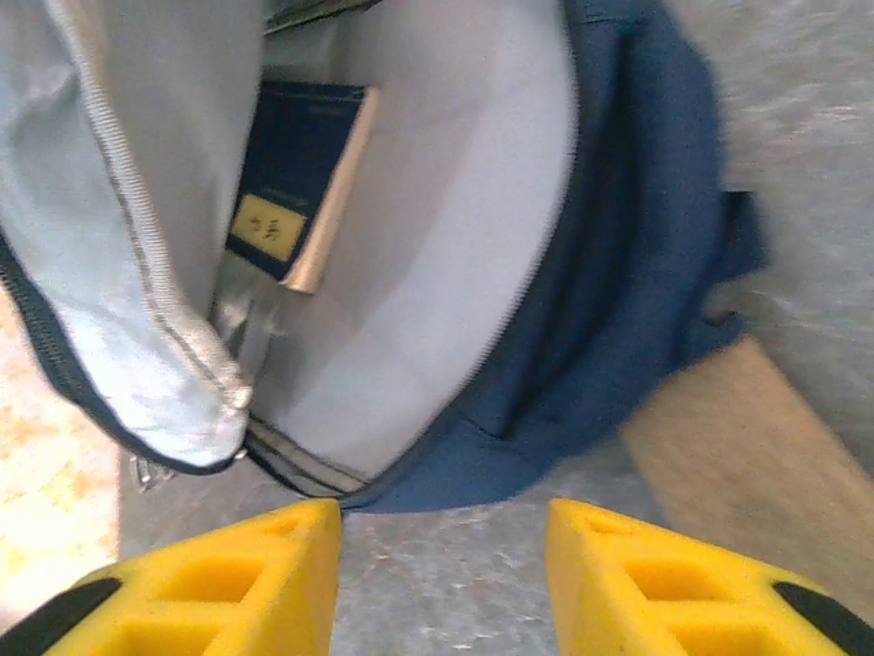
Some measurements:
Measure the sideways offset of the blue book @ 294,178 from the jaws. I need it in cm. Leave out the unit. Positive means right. -9.0
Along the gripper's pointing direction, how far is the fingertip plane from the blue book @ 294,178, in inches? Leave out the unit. 10.2
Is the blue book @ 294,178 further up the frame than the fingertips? yes
